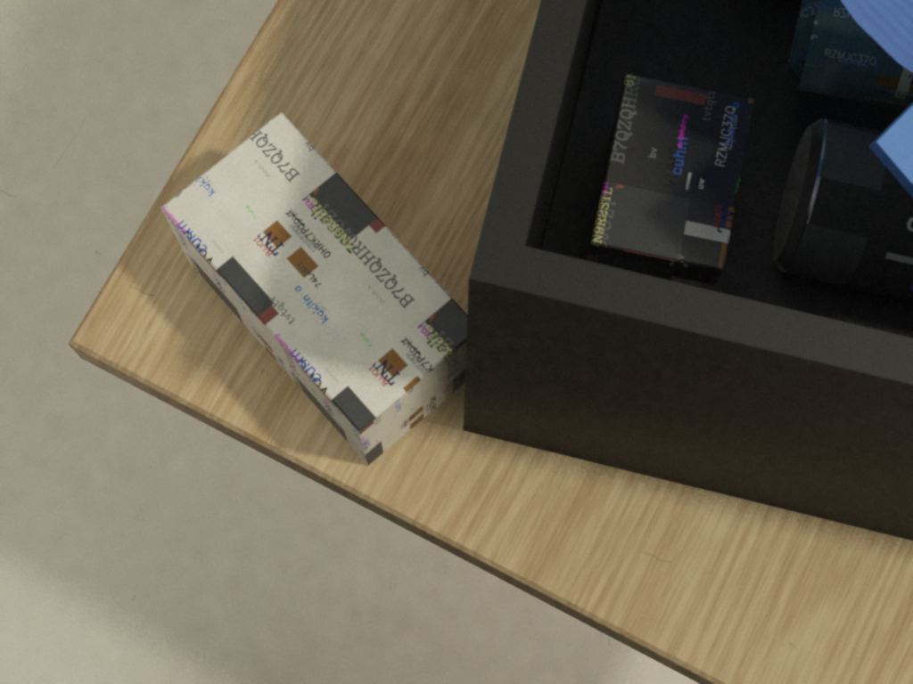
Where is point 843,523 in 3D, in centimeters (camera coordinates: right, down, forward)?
(16.3, 7.6, 66.7)

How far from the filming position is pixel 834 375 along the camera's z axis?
469 millimetres

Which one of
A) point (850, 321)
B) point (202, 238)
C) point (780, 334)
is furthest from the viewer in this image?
point (850, 321)

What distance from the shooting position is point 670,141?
633 mm

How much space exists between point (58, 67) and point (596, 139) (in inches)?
34.08

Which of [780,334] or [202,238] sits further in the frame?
[202,238]

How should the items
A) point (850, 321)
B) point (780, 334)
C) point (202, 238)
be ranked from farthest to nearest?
point (850, 321)
point (202, 238)
point (780, 334)

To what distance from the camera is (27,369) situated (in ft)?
4.505

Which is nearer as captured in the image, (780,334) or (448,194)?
(780,334)

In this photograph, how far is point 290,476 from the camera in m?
1.350

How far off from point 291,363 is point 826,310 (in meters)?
0.235

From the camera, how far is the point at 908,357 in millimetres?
460

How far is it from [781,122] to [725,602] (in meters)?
0.216

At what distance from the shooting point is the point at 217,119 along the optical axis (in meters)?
0.715

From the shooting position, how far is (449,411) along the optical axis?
26.79 inches

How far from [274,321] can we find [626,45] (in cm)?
22.2

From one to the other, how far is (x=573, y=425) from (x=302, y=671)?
2.466ft

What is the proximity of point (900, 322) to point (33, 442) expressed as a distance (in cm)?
87.3

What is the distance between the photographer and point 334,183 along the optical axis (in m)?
0.631

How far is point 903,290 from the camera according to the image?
653 mm

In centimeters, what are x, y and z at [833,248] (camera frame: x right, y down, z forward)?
(15.3, -3.8, 64.2)

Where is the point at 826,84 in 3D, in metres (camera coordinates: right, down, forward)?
(0.153, -0.106, 0.654)

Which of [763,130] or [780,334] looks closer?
[780,334]
